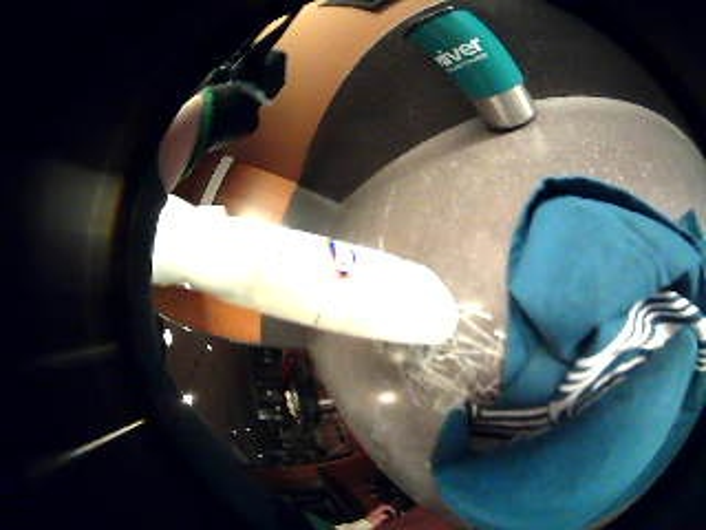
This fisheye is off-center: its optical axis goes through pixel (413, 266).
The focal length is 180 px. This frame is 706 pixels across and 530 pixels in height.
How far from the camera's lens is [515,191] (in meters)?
0.170

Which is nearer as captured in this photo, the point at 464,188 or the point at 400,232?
the point at 464,188

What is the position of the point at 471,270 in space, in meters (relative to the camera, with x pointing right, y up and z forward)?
(0.062, -0.004, 0.189)

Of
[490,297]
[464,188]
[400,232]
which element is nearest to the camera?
[490,297]

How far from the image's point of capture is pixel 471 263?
19.2 cm

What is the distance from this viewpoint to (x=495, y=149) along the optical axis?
0.207 meters

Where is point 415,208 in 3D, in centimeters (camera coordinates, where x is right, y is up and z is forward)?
(0.3, 10.2, 30.5)

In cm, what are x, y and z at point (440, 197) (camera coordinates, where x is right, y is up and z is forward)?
(4.1, 10.8, 26.6)

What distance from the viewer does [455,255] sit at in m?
0.212

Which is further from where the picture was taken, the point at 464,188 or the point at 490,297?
the point at 464,188

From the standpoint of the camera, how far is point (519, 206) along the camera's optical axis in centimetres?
16.3

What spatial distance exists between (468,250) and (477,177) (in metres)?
0.109

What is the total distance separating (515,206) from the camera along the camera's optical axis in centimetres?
16.7

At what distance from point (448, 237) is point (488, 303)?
0.101 meters

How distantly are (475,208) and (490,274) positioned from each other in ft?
0.291

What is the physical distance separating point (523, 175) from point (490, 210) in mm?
60

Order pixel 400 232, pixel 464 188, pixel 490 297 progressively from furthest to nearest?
pixel 400 232
pixel 464 188
pixel 490 297

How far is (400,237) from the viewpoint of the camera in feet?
1.022

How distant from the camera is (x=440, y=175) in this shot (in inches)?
11.12

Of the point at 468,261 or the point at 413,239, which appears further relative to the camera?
the point at 413,239

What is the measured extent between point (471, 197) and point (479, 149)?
99 millimetres

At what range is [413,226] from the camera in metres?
0.294

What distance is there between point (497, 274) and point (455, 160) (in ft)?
0.695
